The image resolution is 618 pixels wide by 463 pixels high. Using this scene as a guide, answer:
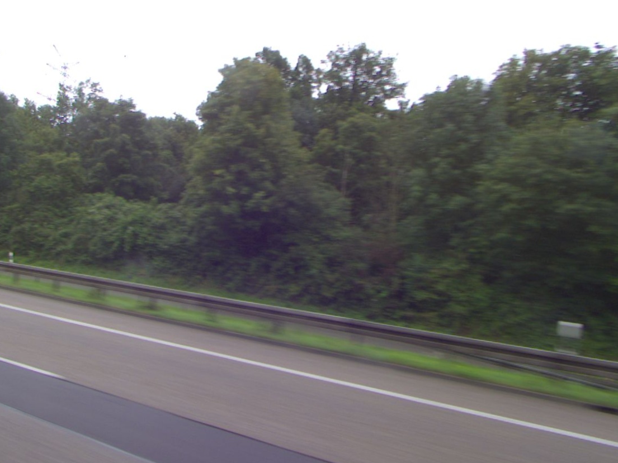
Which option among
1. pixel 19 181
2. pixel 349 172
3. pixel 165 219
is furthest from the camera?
pixel 349 172

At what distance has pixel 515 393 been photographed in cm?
1057

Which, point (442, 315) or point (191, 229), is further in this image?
point (191, 229)

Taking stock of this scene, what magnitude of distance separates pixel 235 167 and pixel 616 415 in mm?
23989

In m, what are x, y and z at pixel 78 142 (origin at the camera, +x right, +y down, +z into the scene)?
(-21.82, -8.25, 50.57)

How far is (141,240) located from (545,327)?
23.0 m

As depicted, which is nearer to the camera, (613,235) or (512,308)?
(613,235)

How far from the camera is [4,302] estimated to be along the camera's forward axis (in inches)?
509

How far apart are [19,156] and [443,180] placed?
32.4 meters

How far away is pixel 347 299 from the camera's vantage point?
3069 centimetres

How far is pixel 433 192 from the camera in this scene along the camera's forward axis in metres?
32.1

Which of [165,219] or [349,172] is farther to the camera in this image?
[349,172]

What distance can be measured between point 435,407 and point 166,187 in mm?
47050

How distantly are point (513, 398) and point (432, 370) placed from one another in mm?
1906

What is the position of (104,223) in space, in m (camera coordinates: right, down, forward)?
(-13.82, -0.61, 35.94)

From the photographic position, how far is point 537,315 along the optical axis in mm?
27795

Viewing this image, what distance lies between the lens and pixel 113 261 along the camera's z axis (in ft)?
116

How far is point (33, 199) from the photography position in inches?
1521

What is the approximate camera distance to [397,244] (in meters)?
30.4

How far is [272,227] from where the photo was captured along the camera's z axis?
109 ft

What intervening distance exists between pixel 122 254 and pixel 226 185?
31.8 feet

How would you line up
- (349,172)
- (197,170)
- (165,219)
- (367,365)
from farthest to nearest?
(349,172)
(165,219)
(197,170)
(367,365)

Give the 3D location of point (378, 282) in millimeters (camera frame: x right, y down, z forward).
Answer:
(3590, 2661, 29980)
